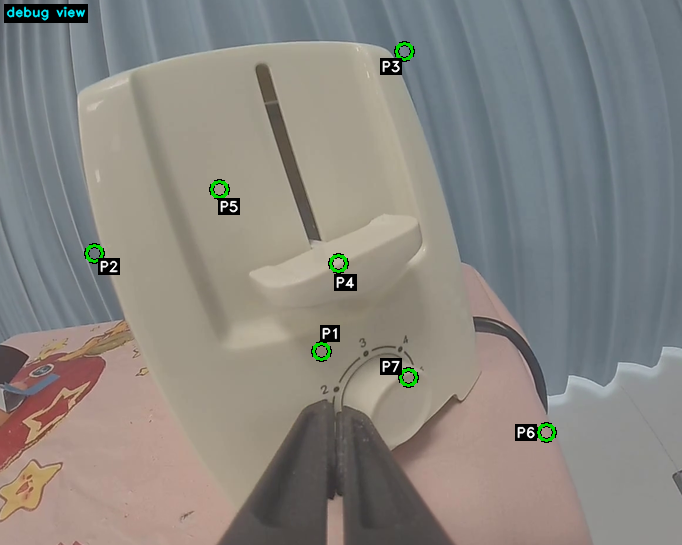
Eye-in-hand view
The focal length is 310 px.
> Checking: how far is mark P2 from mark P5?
Approx. 141.2 cm.
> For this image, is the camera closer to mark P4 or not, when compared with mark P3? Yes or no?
Yes.
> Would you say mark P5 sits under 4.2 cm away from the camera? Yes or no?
No.
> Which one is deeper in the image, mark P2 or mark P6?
Mark P2.
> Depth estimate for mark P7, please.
Approx. 9.4 cm.
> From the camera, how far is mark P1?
Approx. 8.9 cm.
